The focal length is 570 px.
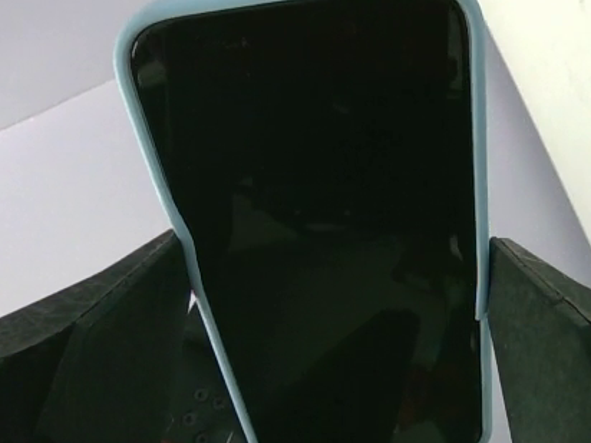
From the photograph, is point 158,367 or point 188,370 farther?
point 188,370

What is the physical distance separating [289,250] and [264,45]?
0.049m

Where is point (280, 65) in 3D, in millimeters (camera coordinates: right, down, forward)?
(-3, -30, 108)

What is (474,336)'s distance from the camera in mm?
143

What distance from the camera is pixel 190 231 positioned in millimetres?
132

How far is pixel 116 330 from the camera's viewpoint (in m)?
0.099

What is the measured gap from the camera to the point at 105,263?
0.862 m

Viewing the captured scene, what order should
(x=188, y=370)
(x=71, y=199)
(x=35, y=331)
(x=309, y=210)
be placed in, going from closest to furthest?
(x=35, y=331) < (x=309, y=210) < (x=188, y=370) < (x=71, y=199)

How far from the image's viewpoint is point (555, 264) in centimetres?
71.9

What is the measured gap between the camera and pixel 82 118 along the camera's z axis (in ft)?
2.931

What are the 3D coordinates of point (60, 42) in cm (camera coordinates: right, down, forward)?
(-30.7, -23.7, 75.6)

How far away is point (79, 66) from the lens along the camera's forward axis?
825mm

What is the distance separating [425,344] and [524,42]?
562 millimetres

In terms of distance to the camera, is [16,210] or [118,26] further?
[16,210]

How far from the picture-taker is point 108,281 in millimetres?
109

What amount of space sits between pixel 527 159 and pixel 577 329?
28.05 inches

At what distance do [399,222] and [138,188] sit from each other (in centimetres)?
77.9

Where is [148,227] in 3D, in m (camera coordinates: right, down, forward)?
(-0.212, 0.007, 0.852)

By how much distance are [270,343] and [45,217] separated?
82.9 cm

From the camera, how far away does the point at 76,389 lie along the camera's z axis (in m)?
0.086

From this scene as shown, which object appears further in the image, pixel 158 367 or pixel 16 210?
pixel 16 210

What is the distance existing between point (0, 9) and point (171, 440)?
61.6 centimetres

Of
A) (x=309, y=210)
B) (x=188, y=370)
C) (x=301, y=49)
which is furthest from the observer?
(x=188, y=370)
